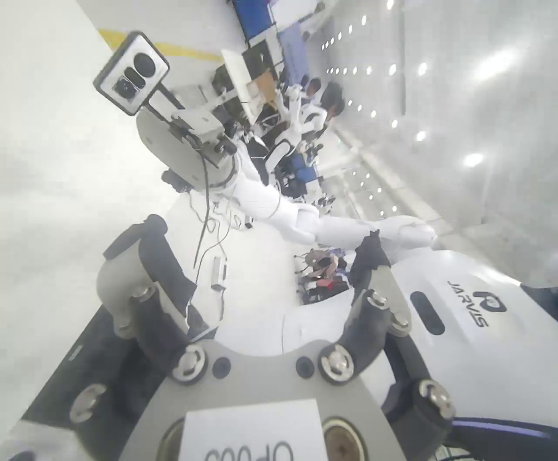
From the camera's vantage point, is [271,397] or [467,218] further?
[467,218]

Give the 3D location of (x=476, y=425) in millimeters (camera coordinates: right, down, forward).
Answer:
(260, 245, 242)

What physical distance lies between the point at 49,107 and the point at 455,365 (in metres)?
0.738

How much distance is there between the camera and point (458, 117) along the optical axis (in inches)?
157.51

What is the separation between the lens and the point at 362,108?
20.176 feet

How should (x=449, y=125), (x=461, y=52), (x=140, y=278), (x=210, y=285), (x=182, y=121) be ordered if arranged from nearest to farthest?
(x=140, y=278), (x=182, y=121), (x=210, y=285), (x=461, y=52), (x=449, y=125)

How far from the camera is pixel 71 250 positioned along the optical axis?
303mm

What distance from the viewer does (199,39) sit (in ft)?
8.827

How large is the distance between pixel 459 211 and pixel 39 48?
22.041 feet

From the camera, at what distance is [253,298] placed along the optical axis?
220.7 cm

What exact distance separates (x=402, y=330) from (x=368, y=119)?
7797mm

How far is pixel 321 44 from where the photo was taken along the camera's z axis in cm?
541.3

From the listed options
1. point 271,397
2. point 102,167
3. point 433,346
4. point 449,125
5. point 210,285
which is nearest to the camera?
point 271,397

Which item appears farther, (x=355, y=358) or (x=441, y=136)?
(x=441, y=136)

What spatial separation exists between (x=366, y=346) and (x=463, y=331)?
329mm

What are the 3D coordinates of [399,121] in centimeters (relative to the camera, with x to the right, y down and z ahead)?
(369.3, -304.3, 549.4)

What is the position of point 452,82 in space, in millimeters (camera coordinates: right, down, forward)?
(3675, -2928, 3884)

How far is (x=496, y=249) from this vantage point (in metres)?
4.289

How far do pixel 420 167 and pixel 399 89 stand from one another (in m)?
2.139

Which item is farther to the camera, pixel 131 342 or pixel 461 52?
pixel 461 52

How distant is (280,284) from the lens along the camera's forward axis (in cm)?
317.5

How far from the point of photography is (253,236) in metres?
2.693

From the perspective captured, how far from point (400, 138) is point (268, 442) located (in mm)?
7265
